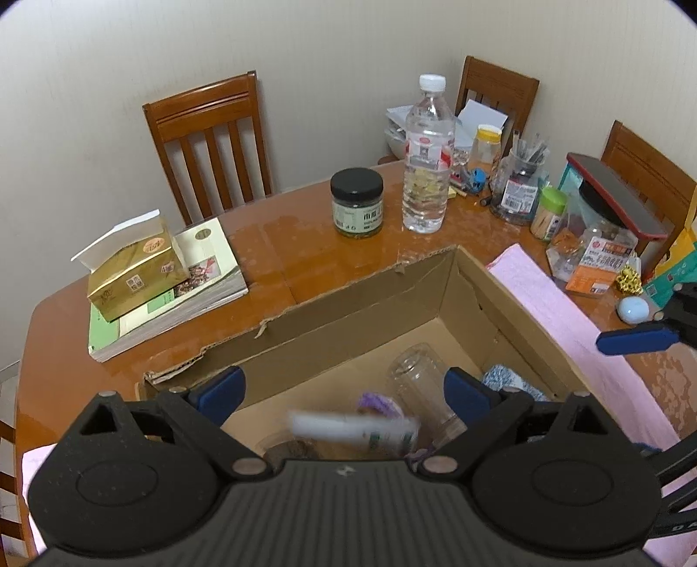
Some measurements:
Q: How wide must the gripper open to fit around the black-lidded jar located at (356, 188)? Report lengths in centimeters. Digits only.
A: 6.7
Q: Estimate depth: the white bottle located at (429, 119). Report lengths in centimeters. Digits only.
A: 33.8
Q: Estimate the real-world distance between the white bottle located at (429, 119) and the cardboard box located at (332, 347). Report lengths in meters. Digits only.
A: 0.284
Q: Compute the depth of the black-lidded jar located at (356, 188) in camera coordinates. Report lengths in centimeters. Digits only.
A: 40.1
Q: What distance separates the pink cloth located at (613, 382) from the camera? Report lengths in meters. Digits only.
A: 0.276
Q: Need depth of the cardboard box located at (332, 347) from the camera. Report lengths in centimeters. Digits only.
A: 29.7
